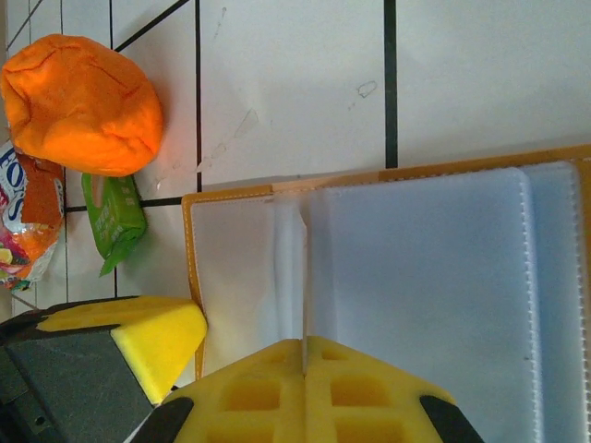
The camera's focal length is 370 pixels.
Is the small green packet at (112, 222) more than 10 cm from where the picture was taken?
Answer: Yes
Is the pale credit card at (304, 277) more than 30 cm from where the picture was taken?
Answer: No
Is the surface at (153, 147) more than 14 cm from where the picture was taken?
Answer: Yes
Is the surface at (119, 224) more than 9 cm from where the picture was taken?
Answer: Yes
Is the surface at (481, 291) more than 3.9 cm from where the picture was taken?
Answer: Yes
